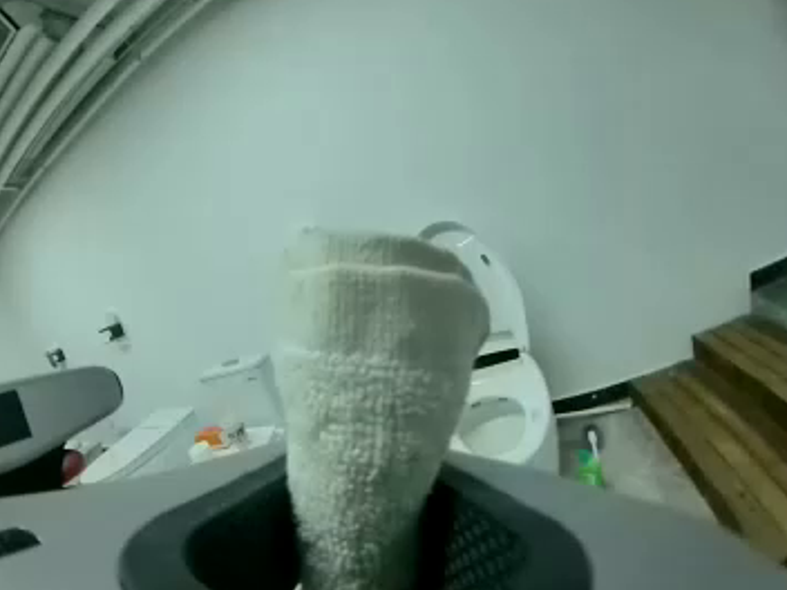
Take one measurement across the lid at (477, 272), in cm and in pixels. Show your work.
Real span ≈ 54.3 cm
Edges: (442, 222), (528, 344)
Span in pixels = √((528 − 442)² + (344 − 222)²) = 149 px
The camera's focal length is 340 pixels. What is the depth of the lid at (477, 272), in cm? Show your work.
Distance = focal length × real span ÷ span in pixels = 340 × 54.3 ÷ 149 = 123.9 cm
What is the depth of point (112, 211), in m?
1.878
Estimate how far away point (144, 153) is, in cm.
171.5
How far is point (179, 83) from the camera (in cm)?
156.1
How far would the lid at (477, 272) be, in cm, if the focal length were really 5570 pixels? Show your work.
Distance = focal length × real span ÷ span in pixels = 5570 × 54.3 ÷ 149 = 2029.9 cm
